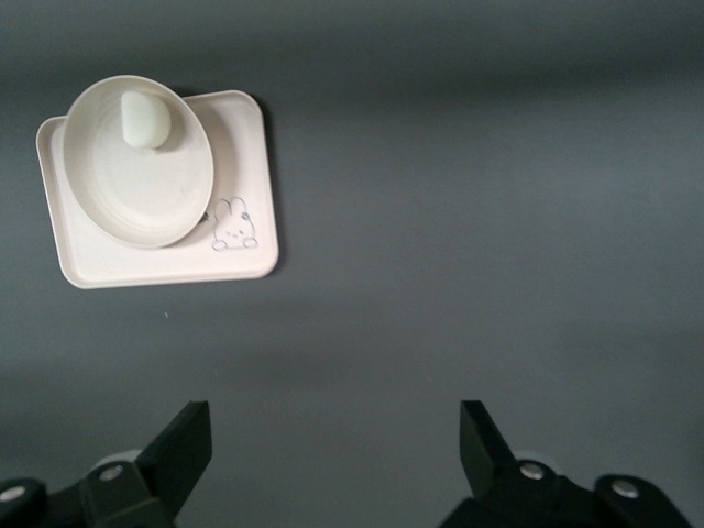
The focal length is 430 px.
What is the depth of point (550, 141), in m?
0.456
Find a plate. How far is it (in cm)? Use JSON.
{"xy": [145, 195], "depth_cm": 53.6}
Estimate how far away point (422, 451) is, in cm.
53.7
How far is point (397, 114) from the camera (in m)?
0.476
